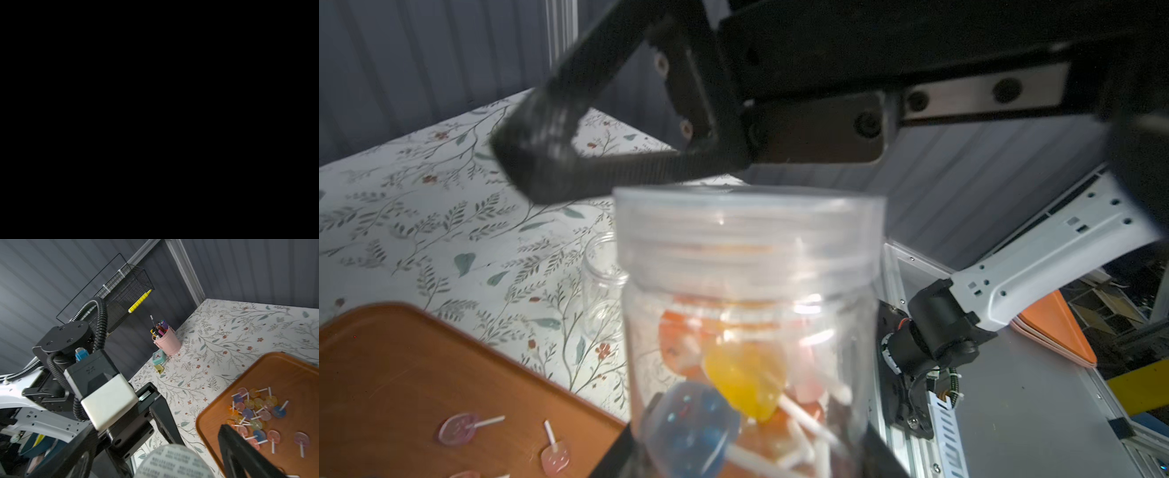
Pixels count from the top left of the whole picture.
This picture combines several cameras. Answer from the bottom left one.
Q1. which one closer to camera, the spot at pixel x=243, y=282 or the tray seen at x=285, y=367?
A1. tray seen at x=285, y=367

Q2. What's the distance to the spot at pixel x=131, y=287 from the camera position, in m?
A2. 0.611

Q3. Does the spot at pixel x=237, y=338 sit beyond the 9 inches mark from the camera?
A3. yes

